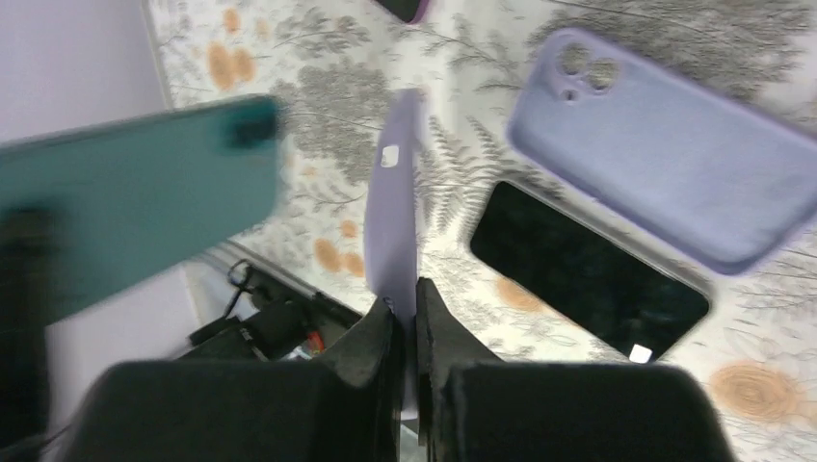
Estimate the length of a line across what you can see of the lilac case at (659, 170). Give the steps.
True size ≈ 7.5 cm
Opposite edges: (635, 222), (699, 86)
Apparent size = √((699 − 635)² + (222 − 86)²) = 150 px
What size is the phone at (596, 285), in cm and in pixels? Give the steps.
True size ≈ 14.1 cm
Opposite edges: (480, 219), (682, 335)
Apparent size = √((682 − 480)² + (335 − 219)²) = 233 px
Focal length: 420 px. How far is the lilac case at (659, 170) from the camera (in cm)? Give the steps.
Depth = focal length × true size / apparent size = 420 × 7.5 / 150 = 21.0 cm
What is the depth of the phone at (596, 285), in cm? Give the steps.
Depth = focal length × true size / apparent size = 420 × 14.1 / 233 = 25.4 cm
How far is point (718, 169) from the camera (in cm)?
20.5
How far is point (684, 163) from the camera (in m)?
0.212
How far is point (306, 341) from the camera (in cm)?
51.8
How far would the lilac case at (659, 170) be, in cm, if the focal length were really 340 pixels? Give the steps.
Depth = focal length × true size / apparent size = 340 × 7.5 / 150 = 17.0 cm
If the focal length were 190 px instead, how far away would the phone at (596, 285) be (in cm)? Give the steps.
Depth = focal length × true size / apparent size = 190 × 14.1 / 233 = 11.5 cm
